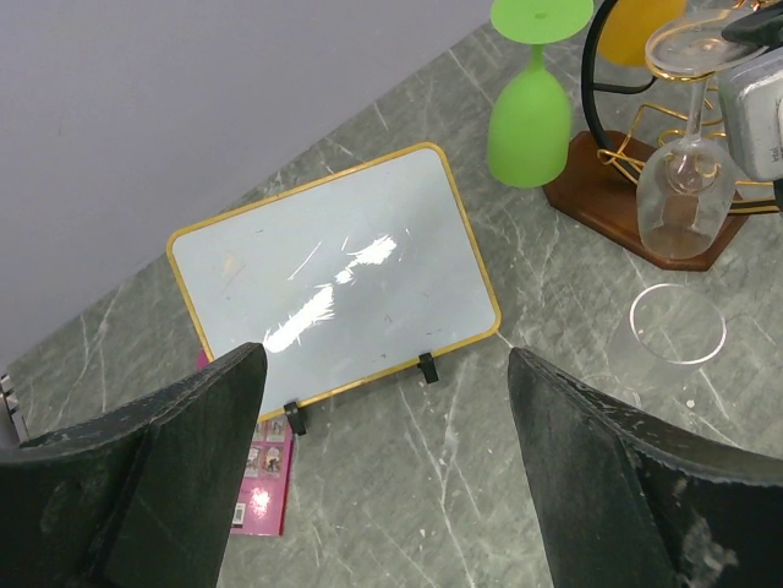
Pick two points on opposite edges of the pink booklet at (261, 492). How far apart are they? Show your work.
Real size ≈ 11.2 cm
Opposite edges: (256, 534), (271, 420)
Apparent size = √((271 − 256)² + (534 − 420)²) = 115 px
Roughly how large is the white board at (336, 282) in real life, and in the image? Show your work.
Real size ≈ 29.5 cm
Opposite edges: (200, 332), (472, 234)
Apparent size = √((472 − 200)² + (332 − 234)²) = 289 px
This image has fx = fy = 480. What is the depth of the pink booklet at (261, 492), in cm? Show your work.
Distance from the camera = focal length × real size / apparent size = 480 × 11.2 / 115 = 46.7 cm
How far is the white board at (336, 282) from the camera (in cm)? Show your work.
Distance from the camera = focal length × real size / apparent size = 480 × 29.5 / 289 = 49.0 cm
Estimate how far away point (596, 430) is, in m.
0.084
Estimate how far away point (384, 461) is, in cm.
48.7
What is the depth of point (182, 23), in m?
0.486
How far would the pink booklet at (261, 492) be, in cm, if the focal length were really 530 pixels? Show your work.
Distance from the camera = focal length × real size / apparent size = 530 × 11.2 / 115 = 51.6 cm
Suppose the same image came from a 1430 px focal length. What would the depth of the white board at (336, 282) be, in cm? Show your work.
Distance from the camera = focal length × real size / apparent size = 1430 × 29.5 / 289 = 146.0 cm
